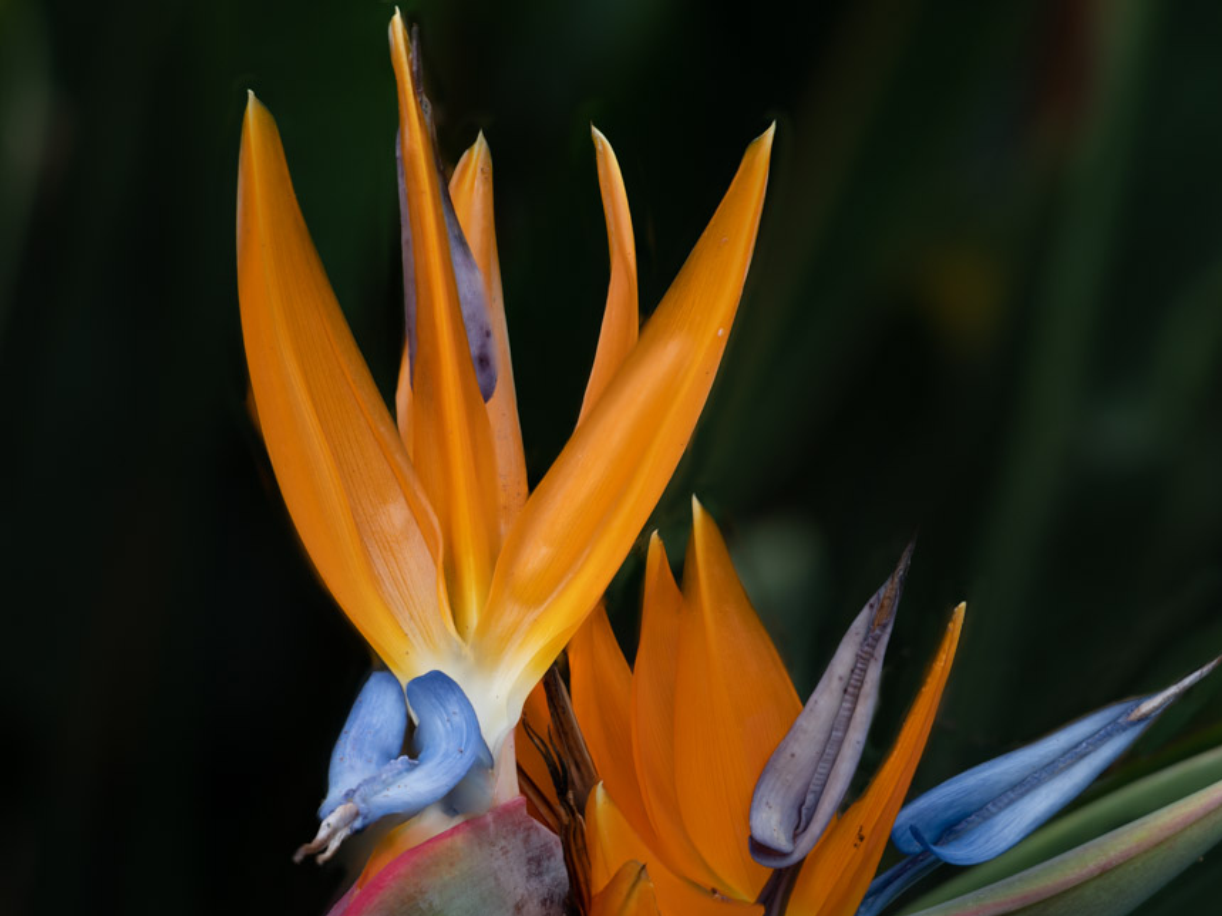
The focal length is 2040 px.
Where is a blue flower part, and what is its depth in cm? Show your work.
Pixel: (1023, 783)
Opposite edges: (901, 849), (1221, 659)
Span in the image = sqrt((1221 - 901)**2 + (849 - 659)**2) = 372 px
True span ~ 5.3 cm
Depth = focal length * true span / span in the image = 2040 * 5.3 / 372 = 29.1 cm
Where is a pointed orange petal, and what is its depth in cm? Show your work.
Pixel: (444, 370)
Opposite edges: (399, 16), (473, 629)
Span in the image = sqrt((473 - 399)**2 + (629 - 16)**2) = 617 px
True span ~ 9.0 cm
Depth = focal length * true span / span in the image = 2040 * 9.0 / 617 = 29.8 cm
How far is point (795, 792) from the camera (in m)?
0.273
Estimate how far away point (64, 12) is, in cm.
38.1
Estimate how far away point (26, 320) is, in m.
0.381
